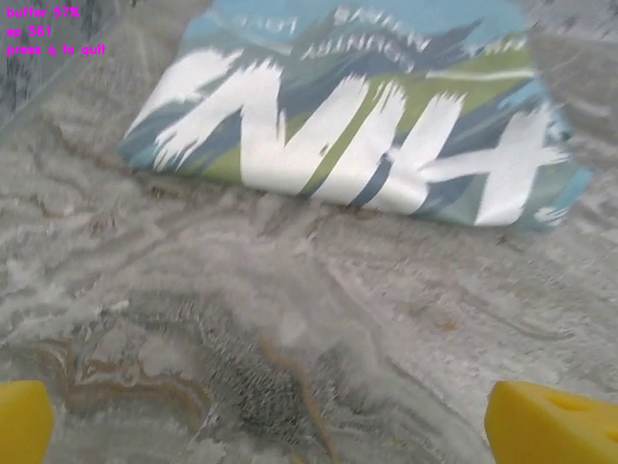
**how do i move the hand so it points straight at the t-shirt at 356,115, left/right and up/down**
right by 4.5 centimetres, up by 3.2 centimetres

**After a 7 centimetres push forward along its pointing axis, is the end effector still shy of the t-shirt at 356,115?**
yes

